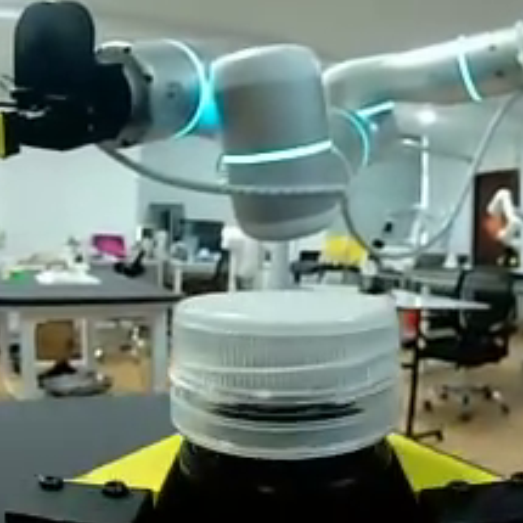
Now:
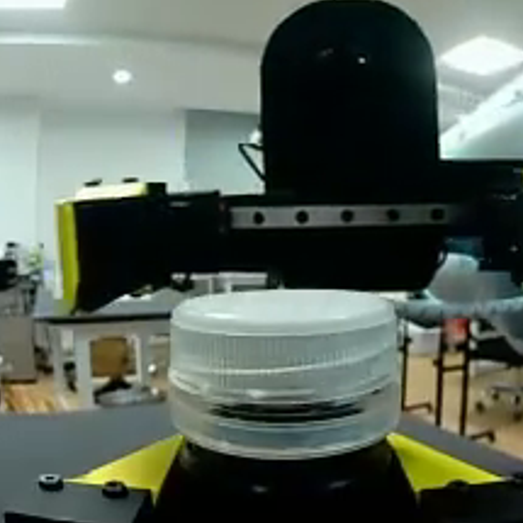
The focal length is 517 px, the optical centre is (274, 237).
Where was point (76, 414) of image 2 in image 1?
[16, 402]
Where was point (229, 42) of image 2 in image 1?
[194, 26]
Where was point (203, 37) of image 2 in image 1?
[167, 20]
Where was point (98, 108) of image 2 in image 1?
hidden
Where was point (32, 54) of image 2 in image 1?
out of view
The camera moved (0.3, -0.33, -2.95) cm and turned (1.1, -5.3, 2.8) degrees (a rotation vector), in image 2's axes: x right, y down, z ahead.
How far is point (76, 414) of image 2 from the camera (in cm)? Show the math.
In image 1: (16, 402)
Lens distortion: too large to triangulate
Depth ≈ 59.0 cm
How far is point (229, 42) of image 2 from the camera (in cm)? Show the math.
In image 1: (194, 26)
Lens distortion: too large to triangulate
Depth ≈ 279.8 cm
